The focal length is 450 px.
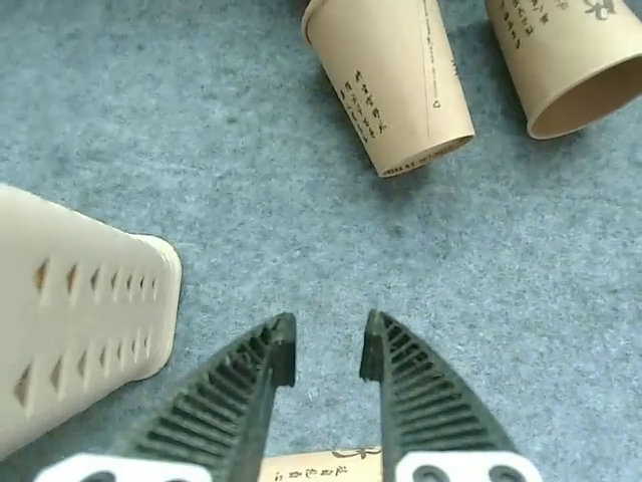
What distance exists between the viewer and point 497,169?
0.889 feet

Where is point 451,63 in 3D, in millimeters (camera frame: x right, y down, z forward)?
(63, -82, 216)

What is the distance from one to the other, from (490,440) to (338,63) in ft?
0.624

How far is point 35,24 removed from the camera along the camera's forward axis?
0.284 m

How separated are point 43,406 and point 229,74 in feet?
0.686

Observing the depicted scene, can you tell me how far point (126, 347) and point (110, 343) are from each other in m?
0.016

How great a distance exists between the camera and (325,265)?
0.834 feet

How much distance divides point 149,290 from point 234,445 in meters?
0.141

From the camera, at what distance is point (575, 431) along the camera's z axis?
237 millimetres

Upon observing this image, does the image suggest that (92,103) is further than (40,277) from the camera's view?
Yes

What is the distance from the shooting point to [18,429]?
120 millimetres

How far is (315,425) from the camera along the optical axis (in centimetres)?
23.6

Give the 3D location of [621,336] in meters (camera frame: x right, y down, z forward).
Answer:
(0.165, 0.054, 0.248)

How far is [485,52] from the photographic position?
288 mm

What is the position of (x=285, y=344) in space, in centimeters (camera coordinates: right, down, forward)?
(-0.8, 2.8, 11.6)

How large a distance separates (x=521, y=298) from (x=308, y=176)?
0.452 ft

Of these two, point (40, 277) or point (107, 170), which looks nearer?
point (40, 277)

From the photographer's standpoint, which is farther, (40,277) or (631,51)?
(631,51)

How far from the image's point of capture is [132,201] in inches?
10.24

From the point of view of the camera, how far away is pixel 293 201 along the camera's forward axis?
0.262 meters

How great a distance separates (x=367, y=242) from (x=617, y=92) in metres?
0.165
